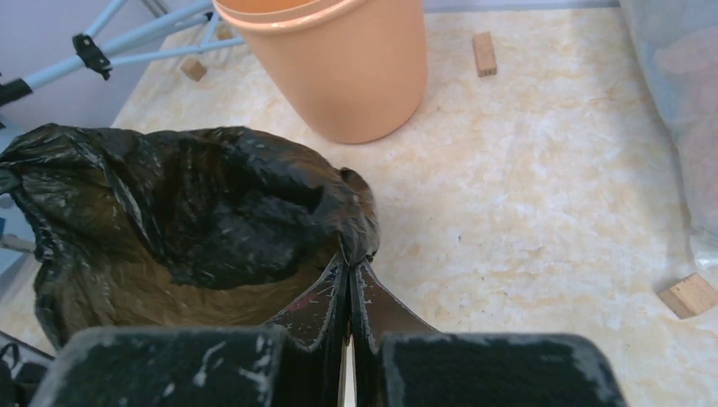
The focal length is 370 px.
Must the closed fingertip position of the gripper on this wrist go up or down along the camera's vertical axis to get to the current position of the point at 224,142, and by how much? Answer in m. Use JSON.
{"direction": "up", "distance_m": 0.068}

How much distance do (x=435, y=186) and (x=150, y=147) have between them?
0.34 m

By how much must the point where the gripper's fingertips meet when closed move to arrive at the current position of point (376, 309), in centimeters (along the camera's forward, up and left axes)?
(-6.3, -0.4, -0.8)

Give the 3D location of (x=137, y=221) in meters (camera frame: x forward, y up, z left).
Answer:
(0.275, -0.012, 0.168)

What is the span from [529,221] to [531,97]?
0.622 ft

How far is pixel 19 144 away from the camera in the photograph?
293mm

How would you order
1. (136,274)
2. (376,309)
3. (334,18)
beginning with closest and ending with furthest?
(376,309) < (136,274) < (334,18)

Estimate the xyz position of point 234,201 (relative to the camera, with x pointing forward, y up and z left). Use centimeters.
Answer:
(27.0, 0.3, 9.2)

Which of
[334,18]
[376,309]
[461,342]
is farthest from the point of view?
[334,18]

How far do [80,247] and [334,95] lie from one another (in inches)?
11.28

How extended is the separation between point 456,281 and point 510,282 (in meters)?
0.06

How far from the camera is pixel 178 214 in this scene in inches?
11.00

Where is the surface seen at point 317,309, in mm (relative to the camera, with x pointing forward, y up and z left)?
(86, -24, 10)

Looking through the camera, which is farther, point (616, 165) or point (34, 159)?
point (616, 165)

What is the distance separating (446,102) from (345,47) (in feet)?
0.76

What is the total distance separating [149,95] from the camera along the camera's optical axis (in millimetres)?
759

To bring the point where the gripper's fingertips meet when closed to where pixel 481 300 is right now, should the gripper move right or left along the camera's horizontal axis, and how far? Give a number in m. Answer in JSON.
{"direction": "right", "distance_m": 0.144}

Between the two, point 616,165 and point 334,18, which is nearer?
point 334,18

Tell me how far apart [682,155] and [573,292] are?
0.17 meters

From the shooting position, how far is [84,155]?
0.945 feet

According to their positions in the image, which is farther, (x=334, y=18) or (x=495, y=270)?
(x=495, y=270)

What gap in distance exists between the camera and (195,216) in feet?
0.91

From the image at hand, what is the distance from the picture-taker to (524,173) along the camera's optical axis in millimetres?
468

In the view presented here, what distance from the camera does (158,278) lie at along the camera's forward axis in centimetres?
27.3

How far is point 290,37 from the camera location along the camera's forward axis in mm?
344

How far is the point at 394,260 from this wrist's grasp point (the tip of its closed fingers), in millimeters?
323

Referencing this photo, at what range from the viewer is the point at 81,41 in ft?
1.87
